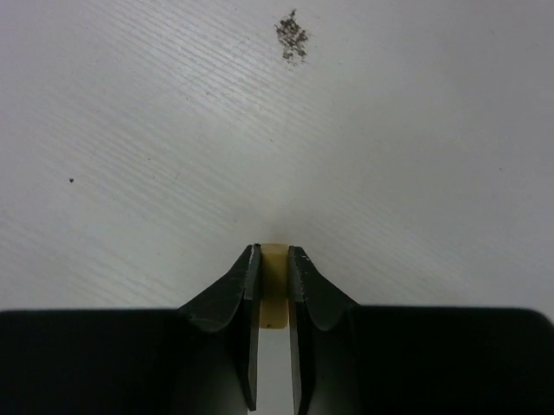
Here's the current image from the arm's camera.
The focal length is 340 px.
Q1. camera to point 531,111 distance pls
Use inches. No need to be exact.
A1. 6

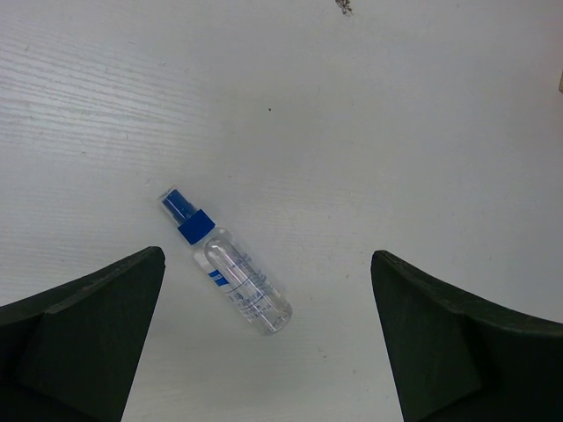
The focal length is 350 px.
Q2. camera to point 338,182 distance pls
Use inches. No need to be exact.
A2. 12

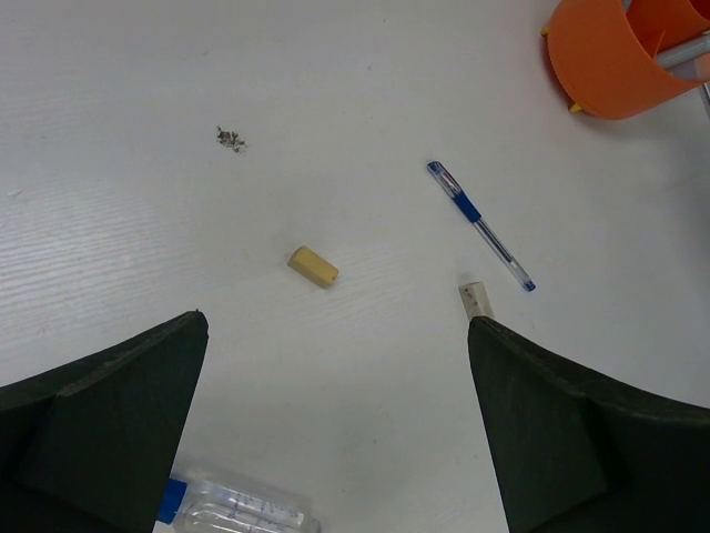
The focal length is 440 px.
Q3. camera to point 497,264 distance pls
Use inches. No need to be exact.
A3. 15

